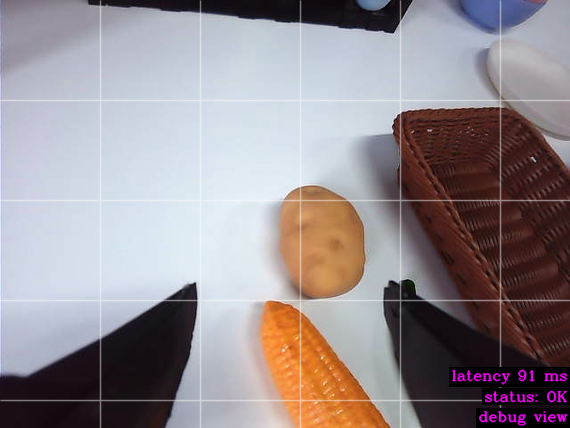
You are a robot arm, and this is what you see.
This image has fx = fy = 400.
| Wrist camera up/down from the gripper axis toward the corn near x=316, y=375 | down |
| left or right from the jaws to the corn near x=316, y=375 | right |
